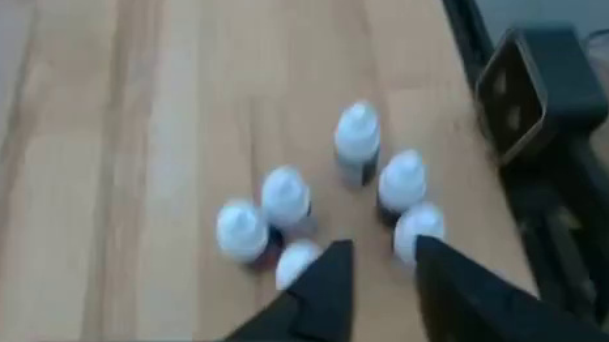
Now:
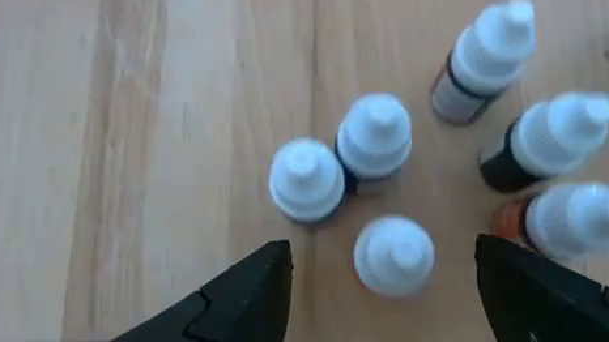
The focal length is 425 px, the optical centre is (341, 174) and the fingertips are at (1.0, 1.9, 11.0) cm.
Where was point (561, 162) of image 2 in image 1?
[405, 201]
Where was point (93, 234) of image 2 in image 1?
[100, 296]
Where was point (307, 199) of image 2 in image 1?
[241, 246]
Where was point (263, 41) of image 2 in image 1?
[217, 146]
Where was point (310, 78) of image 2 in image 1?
[250, 167]
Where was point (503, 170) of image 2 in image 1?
[382, 212]
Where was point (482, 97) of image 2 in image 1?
[358, 166]
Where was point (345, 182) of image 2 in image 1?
[269, 232]
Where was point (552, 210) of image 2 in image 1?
[403, 233]
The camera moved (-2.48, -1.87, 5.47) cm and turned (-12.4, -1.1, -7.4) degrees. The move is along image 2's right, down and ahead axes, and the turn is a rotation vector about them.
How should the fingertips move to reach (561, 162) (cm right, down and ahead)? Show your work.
In image 1: (405, 201)
Lens distortion: small
Corrected for the turn = (405, 201) rotated by (12.4, 1.1, 7.4) degrees = (416, 117)
Disparity in x = 416 - 561 = -145 px
Pixels from centre = 416 - 341 = 75 px
Depth = (focal length * move right - pixels from centre * move ahead) / disparity = (425 * (-2.48) - 75 * 5.47) / (-145) = (-1054 - 410.25) / (-145) = -1464.25 / (-145) = 10.1 cm
Right of the camera = (x - centre x) * depth / focal length = (561 - 341) * 10.1 / 425 = 5.2 cm
Down from the camera = (y - centre y) * depth / focal length = (162 - 174) * 10.1 / 425 = -0.3 cm
From the fingertips = (right, down, depth) - fingertips = (5.2, -0.3, 10.1) - (1.0, 1.9, 11.0) = (4.2, -2.2, -0.9) cm
Would the fingertips close on that exact spot? no
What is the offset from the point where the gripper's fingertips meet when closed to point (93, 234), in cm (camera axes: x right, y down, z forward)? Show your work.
In image 1: (100, 296)
Lens distortion: small
Corrected for the turn = (100, 296) rotated by (12.4, 1.1, 7.4) degrees = (110, 171)
Disparity in y = 171 - 234 = -63 px
Pixels from centre = 171 - 174 = -3 px
Depth = (focal length * move down - pixels from centre * move ahead) / disparity = (425 * (-1.87) - (-3) * 5.47) / (-63) = (-794.75 - (-16.41)) / (-63) = -778.34 / (-63) = 12.4 cm
Right of the camera = (x - centre x) * depth / focal length = (93 - 341) * 12.4 / 425 = -7.2 cm
Down from the camera = (y - centre y) * depth / focal length = (234 - 174) * 12.4 / 425 = 1.8 cm
From the fingertips = (right, down, depth) - fingertips = (-7.2, 1.8, 12.4) - (1.0, 1.9, 11.0) = (-8.2, -0.1, 1.4) cm
Would the fingertips close on that exact spot? no
